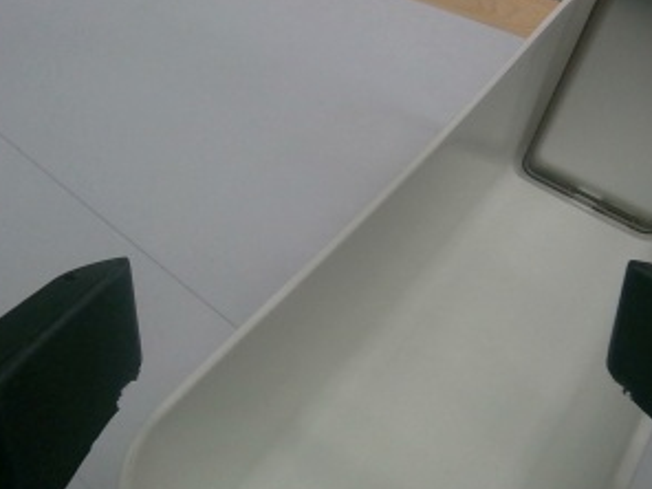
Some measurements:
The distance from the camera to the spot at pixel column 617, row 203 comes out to 25.5 cm.
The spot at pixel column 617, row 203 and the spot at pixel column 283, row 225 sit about 18.3 cm from each other.
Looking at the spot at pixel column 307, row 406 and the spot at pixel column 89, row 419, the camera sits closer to the spot at pixel column 89, row 419.
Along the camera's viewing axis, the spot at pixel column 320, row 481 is 19.5 cm out.
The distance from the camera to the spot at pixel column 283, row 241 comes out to 27.0 cm.
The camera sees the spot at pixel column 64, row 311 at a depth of 6.9 cm.
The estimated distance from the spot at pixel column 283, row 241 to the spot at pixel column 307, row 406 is 9.6 cm.
